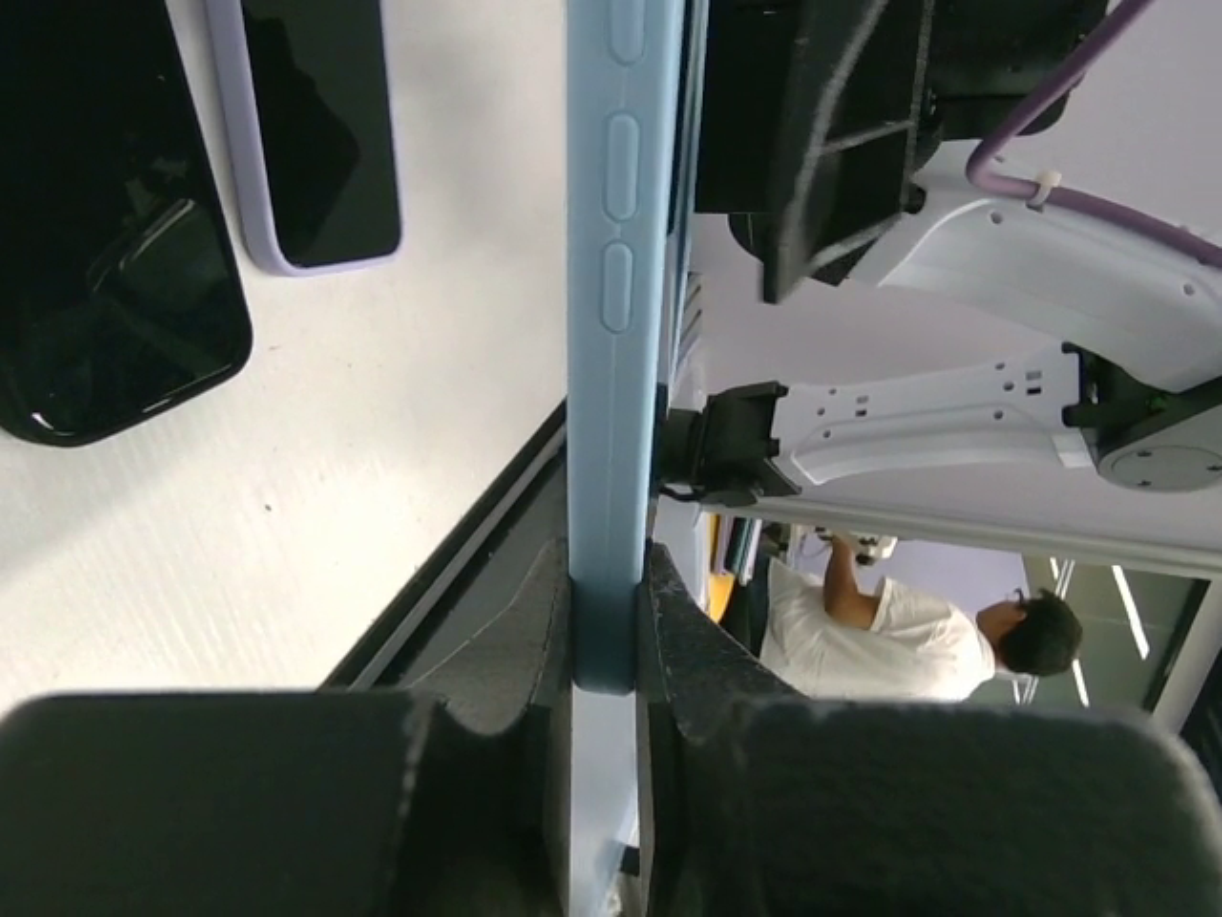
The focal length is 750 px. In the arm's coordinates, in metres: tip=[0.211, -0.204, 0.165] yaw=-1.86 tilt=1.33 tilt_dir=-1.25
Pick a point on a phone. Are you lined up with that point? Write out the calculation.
Phone: at (298, 62)
Spot straight below the gripper: (54, 489)
Offset right in the picture ≈ 0.094 m
Offset up in the picture ≈ 0.117 m
Picture right, in the arm's axes = (cos(yaw), sin(yaw)) = (cos(-1.86), sin(-1.86)) = (-0.285, -0.958)
Picture up, in the arm's axes = (-sin(yaw), cos(yaw)) = (0.958, -0.285)
Move = offset right × picture right + offset up × picture up = 0.094 × (-0.285, -0.958) + 0.117 × (0.958, -0.285) = (0.085, -0.123) m
New position = tip + move = (0.211, -0.204) + (0.085, -0.123) = (0.296, -0.327) m
Length of the move = √(0.085² + (-0.123)²) = 0.150 m
Lined up (within 0.02 m)? 0.150 ≥ 0.02, so no
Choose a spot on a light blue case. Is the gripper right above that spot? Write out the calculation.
Light blue case: at (625, 42)
Spot straight below the gripper: (54, 489)
Offset right in the picture ≈ -0.048 m (measured parallel to the ground, though from here the point appears right of the landing spot)
Offset up in the picture ≈ 0.080 m
Picture right, in the arm's axes = (cos(yaw), sin(yaw)) = (cos(-1.86), sin(-1.86)) = (-0.285, -0.958)
Picture up, in the arm's axes = (-sin(yaw), cos(yaw)) = (0.958, -0.285)
Move = offset right × picture right + offset up × picture up = -0.048 × (-0.285, -0.958) + 0.080 × (0.958, -0.285) = (0.090, 0.023) m
New position = tip + move = (0.211, -0.204) + (0.090, 0.023) = (0.301, -0.181) m
Length of the move = √(0.090² + 0.023²) = 0.093 m
Lined up (within 0.02 m)? 0.093 ≥ 0.02, so no
